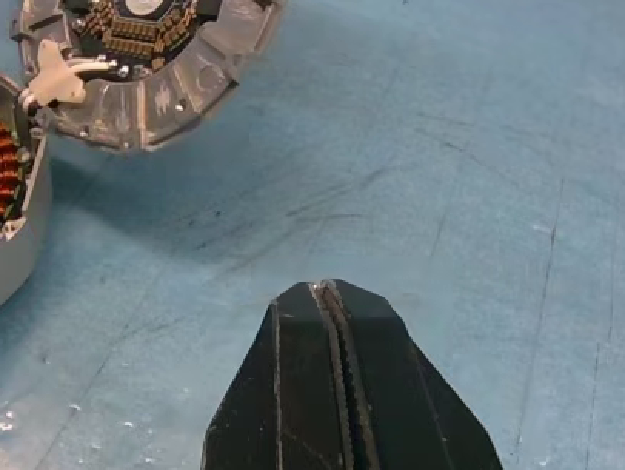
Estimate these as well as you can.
please estimate depth for pixel (116, 85)
Answer in a sentence.
From the viewpoint of this photo, pixel (116, 85) is 15.8 cm away.
Give me the depth of pixel (122, 453). Answer in a sentence.
The picture puts pixel (122, 453) at a depth of 14.9 cm.
What's the depth to pixel (579, 164)? Answer in a sentence.
By my estimate, pixel (579, 164) is 24.8 cm from the camera.
what depth is pixel (319, 390) at
Answer in a sentence.
Pixel (319, 390) is at a depth of 7.1 cm.
